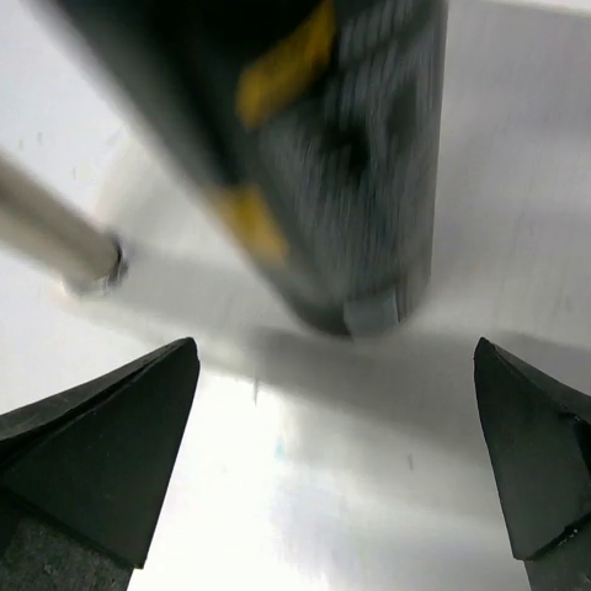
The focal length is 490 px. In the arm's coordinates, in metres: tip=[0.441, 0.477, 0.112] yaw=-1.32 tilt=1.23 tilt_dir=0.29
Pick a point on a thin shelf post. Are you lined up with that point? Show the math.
Thin shelf post: at (21, 222)
Spot straight below the gripper: (366, 394)
Error right in the picture ≈ -0.091 m
Error up in the picture ≈ 0.036 m
Picture right, in the arm's axes = (cos(yaw), sin(yaw)) = (cos(-1.32), sin(-1.32)) = (0.248, -0.969)
Picture up, in the arm's axes = (-sin(yaw), cos(yaw)) = (0.969, 0.248)
Move = error right × picture right + error up × picture up = -0.091 × (0.248, -0.969) + 0.036 × (0.969, 0.248) = (0.012, 0.097) m
Target = tip + move = (0.441, 0.477) + (0.012, 0.097) = (0.453, 0.574) m
Length of the move = √(0.012² + 0.097²) = 0.098 m
Lined up (within 0.02 m)? 0.098 ≥ 0.02, so no
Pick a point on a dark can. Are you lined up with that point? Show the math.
Dark can: at (330, 161)
Spot straight below the gripper: (366, 394)
Error right in the picture ≈ 0.014 m (measured parallel to the ground, though from here the point appears left of the landing spot)
Error up in the picture ≈ 0.013 m
Picture right, in the arm's axes = (cos(yaw), sin(yaw)) = (cos(-1.32), sin(-1.32)) = (0.248, -0.969)
Picture up, in the arm's axes = (-sin(yaw), cos(yaw)) = (0.969, 0.248)
Move = error right × picture right + error up × picture up = 0.014 × (0.248, -0.969) + 0.013 × (0.969, 0.248) = (0.016, -0.010) m
Target = tip + move = (0.441, 0.477) + (0.016, -0.010) = (0.457, 0.467) m
Length of the move = √(0.016² + (-0.010)²) = 0.019 m
Lined up (within 0.02 m)? 0.019 < 0.02, so yes
